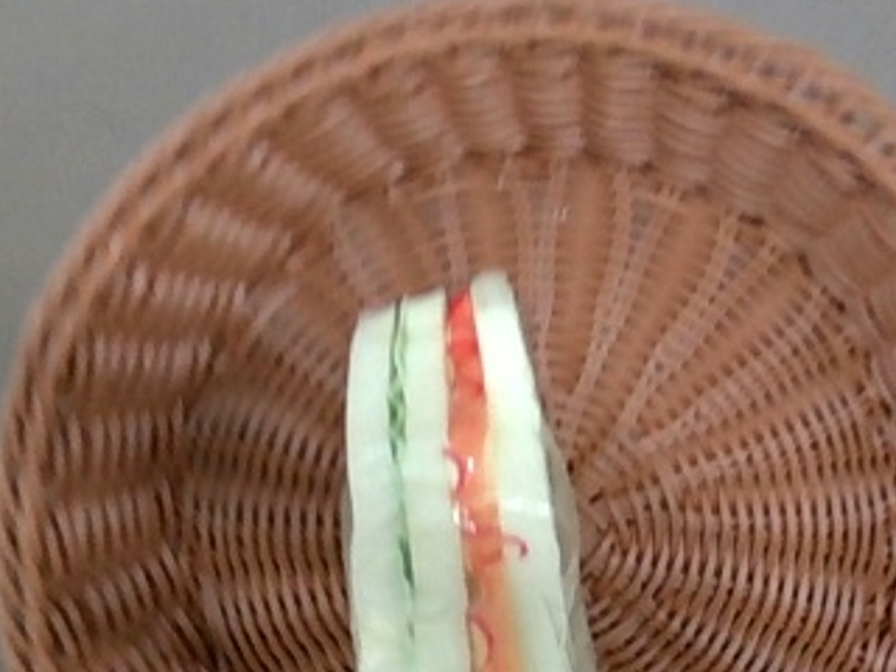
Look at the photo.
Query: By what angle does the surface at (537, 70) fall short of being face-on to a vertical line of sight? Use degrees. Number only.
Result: 54
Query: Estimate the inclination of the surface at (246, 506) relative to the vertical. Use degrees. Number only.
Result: 89
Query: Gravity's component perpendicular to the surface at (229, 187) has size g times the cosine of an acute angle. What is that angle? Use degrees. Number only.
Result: 62
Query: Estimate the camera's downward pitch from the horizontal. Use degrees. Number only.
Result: 85
